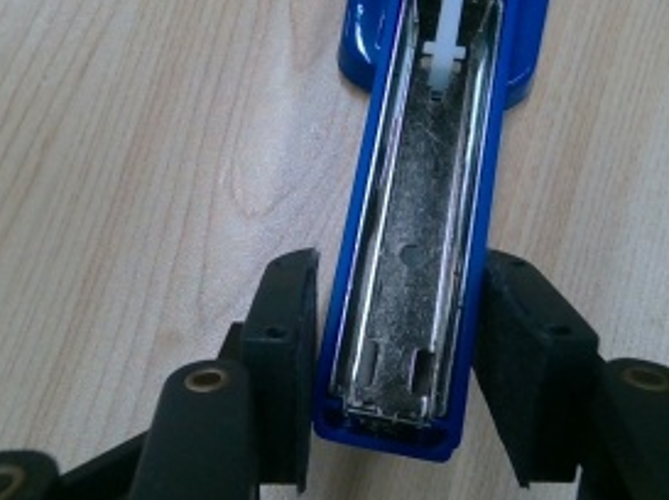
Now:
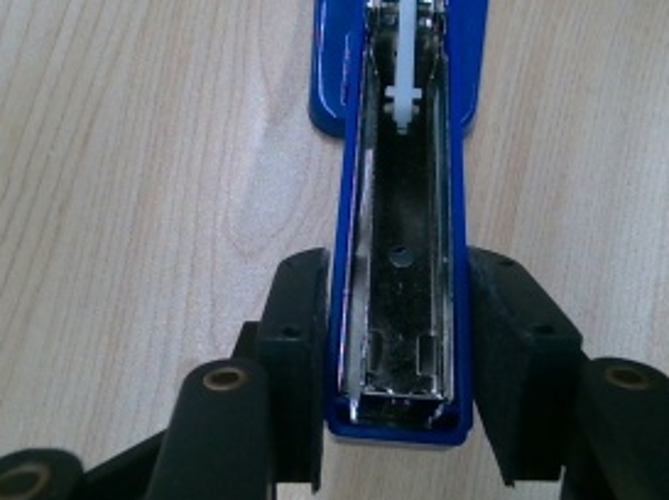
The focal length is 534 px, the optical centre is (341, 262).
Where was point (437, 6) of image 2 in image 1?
out of view
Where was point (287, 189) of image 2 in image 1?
[306, 145]
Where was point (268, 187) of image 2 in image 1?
[283, 140]
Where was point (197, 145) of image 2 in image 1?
[207, 87]
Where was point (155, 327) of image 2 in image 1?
[134, 288]
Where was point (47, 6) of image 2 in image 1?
out of view
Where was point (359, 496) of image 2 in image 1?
out of view
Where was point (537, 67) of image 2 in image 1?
[610, 32]
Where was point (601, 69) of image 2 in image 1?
out of view
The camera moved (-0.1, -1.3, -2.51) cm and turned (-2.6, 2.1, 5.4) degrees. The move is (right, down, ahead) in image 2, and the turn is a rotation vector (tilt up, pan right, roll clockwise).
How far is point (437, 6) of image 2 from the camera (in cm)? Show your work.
Match in image 1: out of view, so can't triangulate
Depth ≈ 11.9 cm
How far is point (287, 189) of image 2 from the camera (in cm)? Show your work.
Match in image 1: (306, 145)
Lens distortion: small
With the camera's turn undone = (306, 145) rotated by (2.6, -2.1, -5.4) degrees = (274, 124)
Disparity in y = 124 - 189 = -65 px
Pixels from centre = 124 - 262 = -138 px
Depth = (focal length · move down - pixels from centre · move ahead) / disparity = (534 · (-1.3) - (-138) · (-2.51)) / (-65) = (-694.2 - 346.38) / (-65) = -1040.58 / (-65) = 16.0 cm
